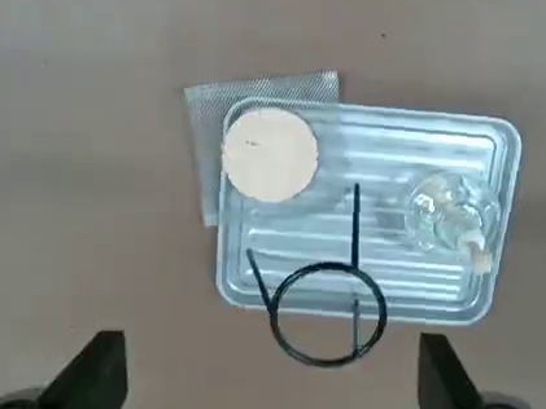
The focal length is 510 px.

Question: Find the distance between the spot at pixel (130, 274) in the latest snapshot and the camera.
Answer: ~0.496 m

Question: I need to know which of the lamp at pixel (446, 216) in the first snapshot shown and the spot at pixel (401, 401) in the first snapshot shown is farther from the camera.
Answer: the spot at pixel (401, 401) in the first snapshot shown

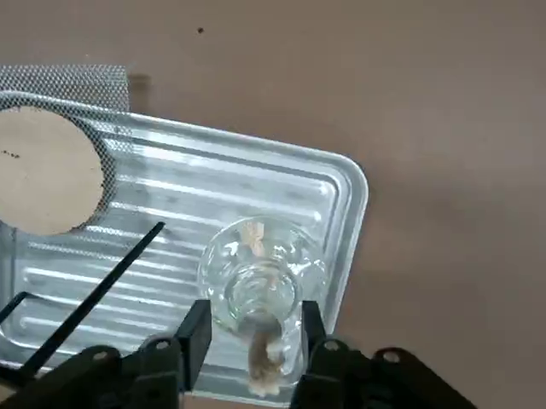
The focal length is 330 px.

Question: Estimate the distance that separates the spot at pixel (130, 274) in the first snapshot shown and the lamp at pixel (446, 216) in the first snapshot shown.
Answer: ~0.303 m

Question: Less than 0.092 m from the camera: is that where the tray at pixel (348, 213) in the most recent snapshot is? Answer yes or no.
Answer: no

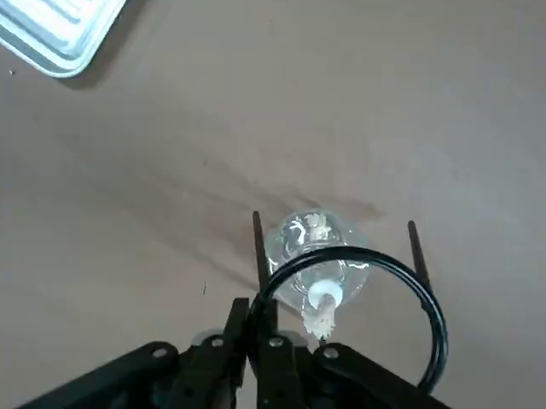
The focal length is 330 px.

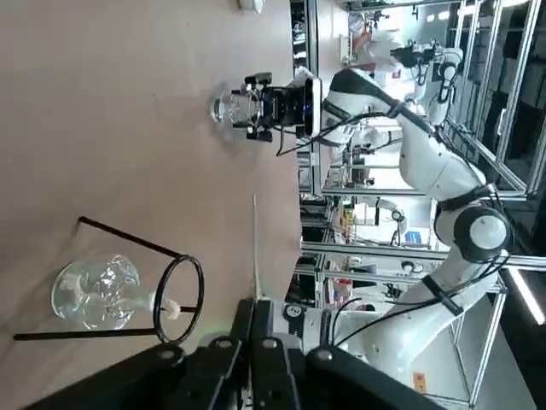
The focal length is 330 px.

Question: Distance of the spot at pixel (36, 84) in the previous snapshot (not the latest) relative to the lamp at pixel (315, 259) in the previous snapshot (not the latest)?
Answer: ~0.268 m

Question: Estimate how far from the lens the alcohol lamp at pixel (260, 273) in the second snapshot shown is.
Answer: ~0.185 m

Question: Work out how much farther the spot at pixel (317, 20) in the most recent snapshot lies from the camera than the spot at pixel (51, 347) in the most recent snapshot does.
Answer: ~1.459 m

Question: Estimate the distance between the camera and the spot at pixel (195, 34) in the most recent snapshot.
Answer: ~0.539 m

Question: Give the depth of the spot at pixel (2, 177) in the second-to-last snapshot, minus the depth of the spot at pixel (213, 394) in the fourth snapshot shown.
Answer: 0.195 m

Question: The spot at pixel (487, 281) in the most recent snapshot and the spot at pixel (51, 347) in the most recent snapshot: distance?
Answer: ~0.805 m

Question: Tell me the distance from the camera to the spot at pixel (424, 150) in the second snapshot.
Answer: ~0.227 m

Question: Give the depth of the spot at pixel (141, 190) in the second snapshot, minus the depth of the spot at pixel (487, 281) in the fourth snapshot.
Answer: -0.503 m

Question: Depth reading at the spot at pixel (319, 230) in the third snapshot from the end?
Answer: ~0.235 m

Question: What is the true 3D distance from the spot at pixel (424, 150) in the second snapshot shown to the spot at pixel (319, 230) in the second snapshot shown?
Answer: ~0.092 m

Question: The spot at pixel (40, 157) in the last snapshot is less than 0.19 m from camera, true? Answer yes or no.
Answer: no

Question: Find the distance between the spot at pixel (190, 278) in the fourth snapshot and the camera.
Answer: ~0.565 m

